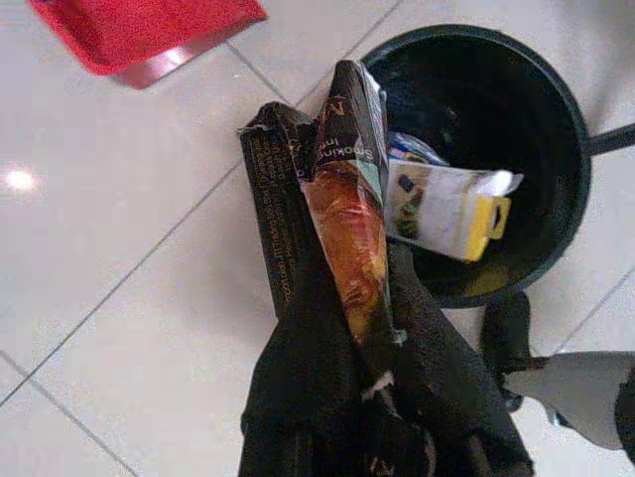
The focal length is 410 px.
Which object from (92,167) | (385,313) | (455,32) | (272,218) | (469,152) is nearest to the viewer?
(385,313)

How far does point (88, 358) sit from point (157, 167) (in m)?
0.30

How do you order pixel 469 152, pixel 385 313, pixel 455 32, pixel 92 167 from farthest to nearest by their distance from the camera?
pixel 92 167 → pixel 469 152 → pixel 455 32 → pixel 385 313

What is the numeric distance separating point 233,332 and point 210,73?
393 mm

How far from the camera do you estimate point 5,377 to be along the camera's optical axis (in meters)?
0.59

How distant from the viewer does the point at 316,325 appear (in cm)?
6.4

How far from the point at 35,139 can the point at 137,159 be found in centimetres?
14.9

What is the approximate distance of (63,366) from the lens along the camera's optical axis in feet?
1.96

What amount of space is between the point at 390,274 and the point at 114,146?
629 mm

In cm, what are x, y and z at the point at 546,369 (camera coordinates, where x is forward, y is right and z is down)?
(48.8, 27.7, 15.8)

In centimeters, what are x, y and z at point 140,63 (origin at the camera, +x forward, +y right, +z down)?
(51.3, -23.2, -22.8)

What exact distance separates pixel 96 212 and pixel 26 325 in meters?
0.20

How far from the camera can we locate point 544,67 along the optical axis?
36.0 centimetres

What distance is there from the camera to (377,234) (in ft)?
0.23

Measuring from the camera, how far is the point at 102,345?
23.65 inches

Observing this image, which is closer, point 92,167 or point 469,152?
point 469,152

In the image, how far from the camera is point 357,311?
66 mm

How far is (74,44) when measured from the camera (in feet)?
1.61

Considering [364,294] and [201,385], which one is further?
[201,385]

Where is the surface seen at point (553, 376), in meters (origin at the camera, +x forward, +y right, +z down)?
(0.463, 0.271, 0.158)

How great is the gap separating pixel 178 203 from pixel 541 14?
0.63m

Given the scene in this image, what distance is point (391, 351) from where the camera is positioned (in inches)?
2.41

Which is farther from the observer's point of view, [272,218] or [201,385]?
[201,385]
